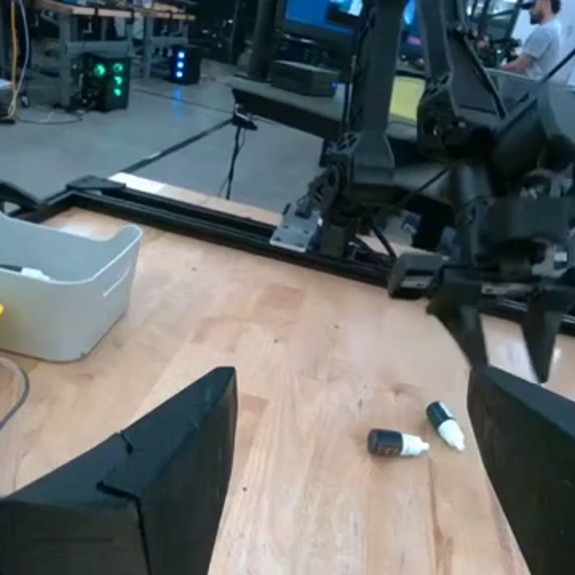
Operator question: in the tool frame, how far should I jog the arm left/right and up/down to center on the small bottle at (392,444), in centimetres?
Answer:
6.0 centimetres right, 19.9 centimetres down
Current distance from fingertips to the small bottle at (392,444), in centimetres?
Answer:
roughly 32.4 centimetres
